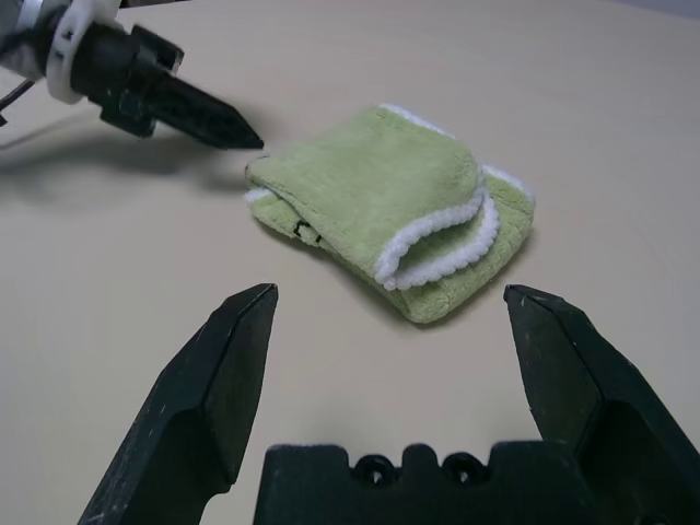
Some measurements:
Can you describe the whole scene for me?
A fuzzy, light green cloth with white edging is folded up on a plain, pale surface. Two dark gripper fingers reach in from the bottom of the view, one on each side. At the upper left, another robotic arm with a dark, pointed gripper extends toward the cloth.
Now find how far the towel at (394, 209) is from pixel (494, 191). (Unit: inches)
3.1 inches.
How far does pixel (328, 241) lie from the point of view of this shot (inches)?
9.3 inches.
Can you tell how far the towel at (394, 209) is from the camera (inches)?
9.0 inches.
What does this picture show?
A folded light green towel with white trim lies on a pale surface, with dark gripper fingers in the foreground and part of another robot arm at the upper left.
